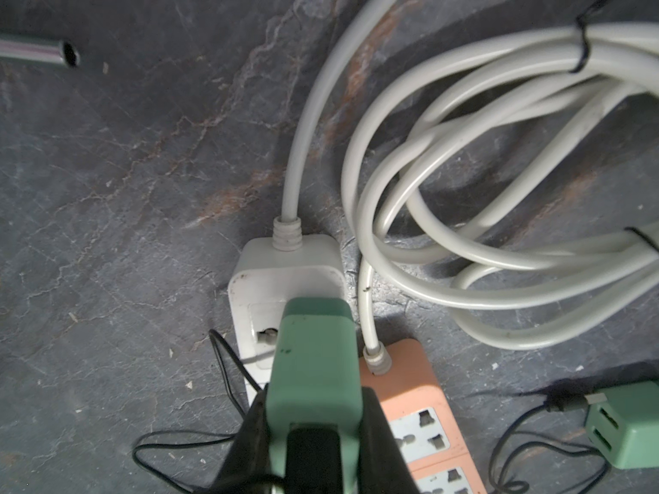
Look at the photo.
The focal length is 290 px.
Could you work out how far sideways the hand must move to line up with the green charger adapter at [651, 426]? 7.4in to the right.
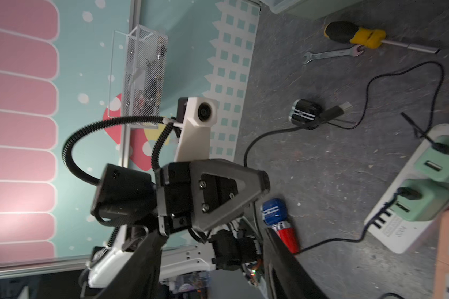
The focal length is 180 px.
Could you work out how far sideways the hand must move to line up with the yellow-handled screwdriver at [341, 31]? 9.5in to the right.
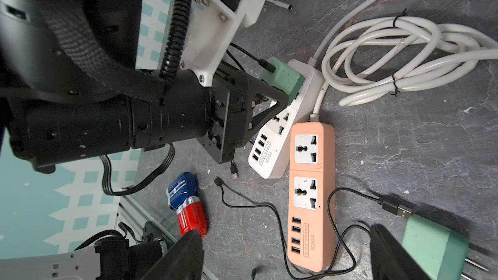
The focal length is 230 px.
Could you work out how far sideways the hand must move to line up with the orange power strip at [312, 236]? 1.3in to the right.
